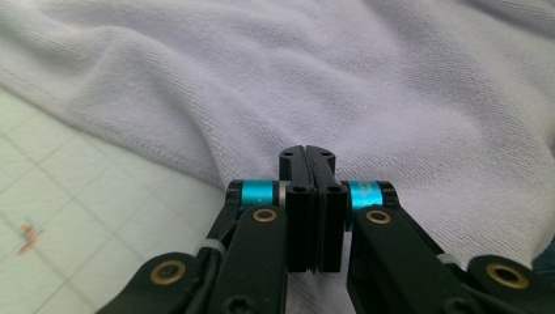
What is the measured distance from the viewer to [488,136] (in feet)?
0.446

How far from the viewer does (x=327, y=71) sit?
148 millimetres

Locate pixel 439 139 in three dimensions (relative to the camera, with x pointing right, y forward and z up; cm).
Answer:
(7.6, 13.3, 0.8)

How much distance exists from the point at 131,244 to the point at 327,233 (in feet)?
0.235

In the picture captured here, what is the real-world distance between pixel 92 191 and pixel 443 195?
0.469 feet

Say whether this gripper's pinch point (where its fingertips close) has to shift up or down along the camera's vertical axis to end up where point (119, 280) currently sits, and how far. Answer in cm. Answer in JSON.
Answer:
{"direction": "down", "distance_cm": 3.5}

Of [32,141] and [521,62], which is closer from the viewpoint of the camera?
[32,141]

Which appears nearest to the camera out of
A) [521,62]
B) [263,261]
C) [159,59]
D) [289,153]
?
[263,261]

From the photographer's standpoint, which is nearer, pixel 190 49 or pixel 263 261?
pixel 263 261

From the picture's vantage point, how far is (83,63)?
138 mm

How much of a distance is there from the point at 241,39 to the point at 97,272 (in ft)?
0.408

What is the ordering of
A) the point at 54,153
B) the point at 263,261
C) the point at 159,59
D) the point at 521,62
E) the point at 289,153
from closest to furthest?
the point at 263,261 → the point at 289,153 → the point at 54,153 → the point at 159,59 → the point at 521,62

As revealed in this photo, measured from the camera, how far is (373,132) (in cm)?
13.3

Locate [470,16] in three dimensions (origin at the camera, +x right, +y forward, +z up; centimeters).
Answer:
(12.2, 17.9, 8.9)

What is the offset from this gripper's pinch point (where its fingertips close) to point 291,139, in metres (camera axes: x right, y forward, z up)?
(-0.004, 0.009, 0.015)

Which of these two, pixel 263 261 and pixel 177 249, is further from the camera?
pixel 177 249

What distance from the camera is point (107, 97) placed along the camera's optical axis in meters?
0.130

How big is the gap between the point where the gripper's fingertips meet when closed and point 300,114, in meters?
0.034

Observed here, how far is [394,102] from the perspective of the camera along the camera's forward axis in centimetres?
14.2

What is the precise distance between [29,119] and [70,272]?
0.074 metres

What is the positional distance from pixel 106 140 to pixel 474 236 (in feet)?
0.506

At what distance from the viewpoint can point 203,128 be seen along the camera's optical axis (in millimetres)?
121

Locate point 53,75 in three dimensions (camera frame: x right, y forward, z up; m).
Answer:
(-0.108, 0.135, 0.039)

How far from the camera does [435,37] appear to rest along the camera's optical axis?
168 millimetres

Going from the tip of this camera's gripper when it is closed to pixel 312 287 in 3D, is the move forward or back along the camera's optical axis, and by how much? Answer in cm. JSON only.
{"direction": "back", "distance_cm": 2.8}

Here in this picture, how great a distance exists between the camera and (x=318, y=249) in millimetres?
80
